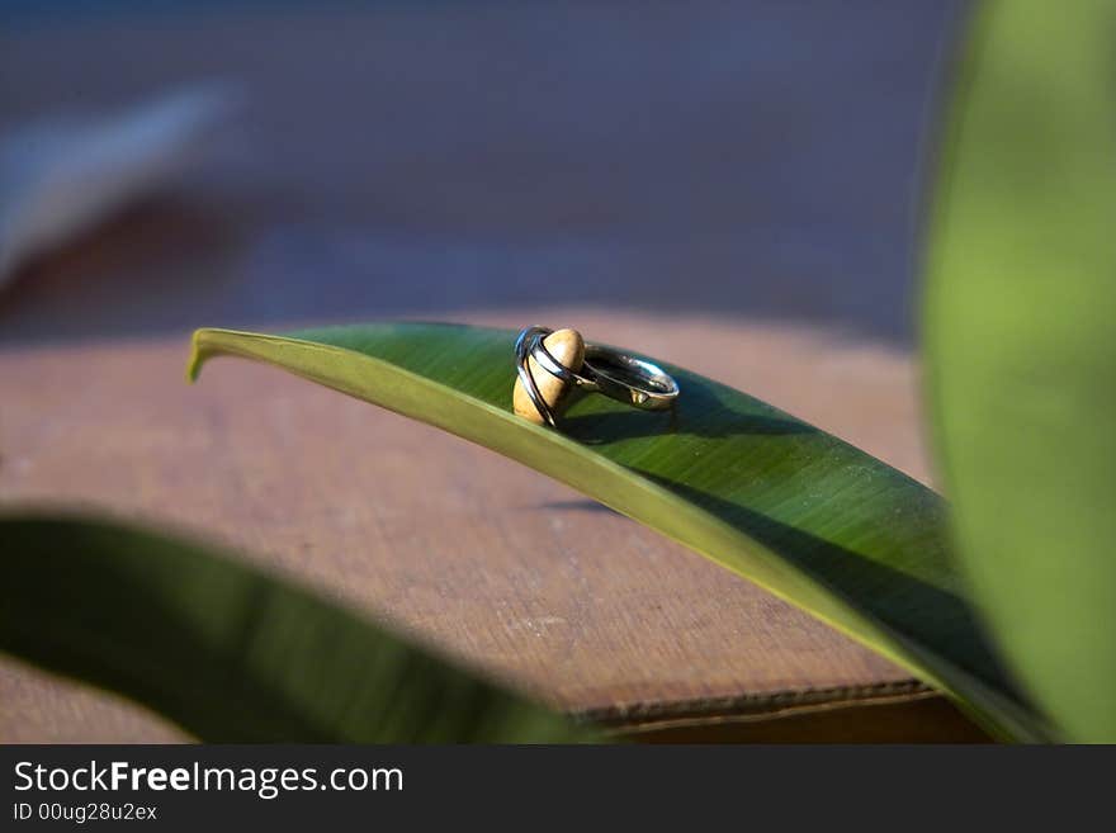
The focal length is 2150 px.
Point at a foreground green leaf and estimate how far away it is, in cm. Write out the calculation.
Pixel: (698, 488)
Edges: (203, 330), (1040, 729)
Span in pixels = sqrt((1040 - 203)^2 + (729 - 330)^2) = 927 px
True span ≈ 12.9 cm
Depth = focal length * true span / span in pixels = 2150 * 12.9 / 927 = 29.9 cm
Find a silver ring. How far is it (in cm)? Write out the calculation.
Pixel: (595, 374)
Edges: (515, 359), (677, 391)
Span in pixels = sqrt((677 - 515)^2 + (391 - 359)^2) = 165 px
True span ≈ 2.7 cm
Depth = focal length * true span / span in pixels = 2150 * 2.7 / 165 = 35.2 cm
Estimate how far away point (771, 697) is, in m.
0.33
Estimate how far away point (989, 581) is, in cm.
23.0
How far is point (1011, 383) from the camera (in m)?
0.23
